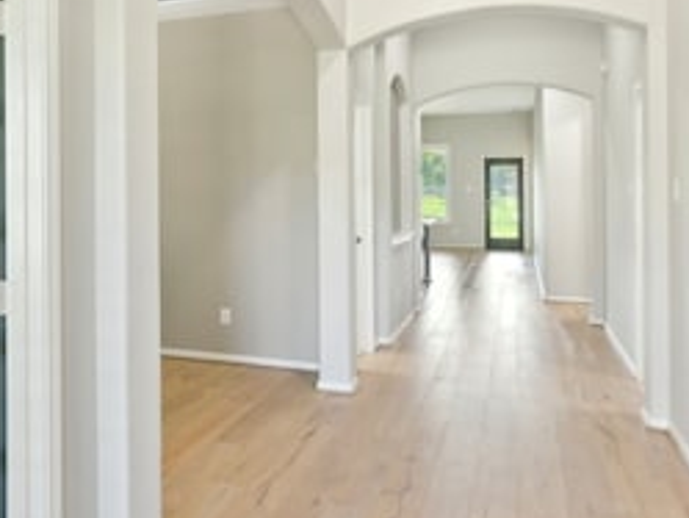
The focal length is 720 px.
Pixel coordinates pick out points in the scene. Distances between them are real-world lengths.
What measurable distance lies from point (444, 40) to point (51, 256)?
6793 mm

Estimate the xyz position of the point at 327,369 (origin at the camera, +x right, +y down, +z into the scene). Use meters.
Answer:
(-0.17, 0.73, 5.02)

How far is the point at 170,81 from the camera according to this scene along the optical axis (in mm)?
5520

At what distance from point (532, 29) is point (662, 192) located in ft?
12.0

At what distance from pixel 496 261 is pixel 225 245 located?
8929 mm

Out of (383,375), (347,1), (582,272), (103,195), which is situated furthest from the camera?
(582,272)

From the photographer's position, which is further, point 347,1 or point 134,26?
point 347,1

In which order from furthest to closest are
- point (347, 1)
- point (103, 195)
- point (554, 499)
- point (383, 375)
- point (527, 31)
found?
point (527, 31), point (383, 375), point (347, 1), point (554, 499), point (103, 195)

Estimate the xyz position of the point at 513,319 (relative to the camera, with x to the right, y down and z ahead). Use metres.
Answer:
(1.61, 0.57, 7.94)

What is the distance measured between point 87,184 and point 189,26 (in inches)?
156

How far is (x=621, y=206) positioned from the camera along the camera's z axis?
648 cm

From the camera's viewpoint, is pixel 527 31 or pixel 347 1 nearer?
pixel 347 1

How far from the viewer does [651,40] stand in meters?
4.25

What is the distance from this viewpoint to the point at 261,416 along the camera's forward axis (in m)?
4.44

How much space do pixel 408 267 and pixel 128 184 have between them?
241 inches

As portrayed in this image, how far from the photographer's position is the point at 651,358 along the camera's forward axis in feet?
14.9

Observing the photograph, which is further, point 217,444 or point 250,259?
point 250,259

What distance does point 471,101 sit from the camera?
13.6 meters

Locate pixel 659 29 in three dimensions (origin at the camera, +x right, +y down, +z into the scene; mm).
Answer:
(1653, -1278, 4239)

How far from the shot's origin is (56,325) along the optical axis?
5.73 ft

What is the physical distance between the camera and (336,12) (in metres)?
4.39

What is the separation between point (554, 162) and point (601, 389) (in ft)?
15.9

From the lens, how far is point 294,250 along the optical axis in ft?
18.0
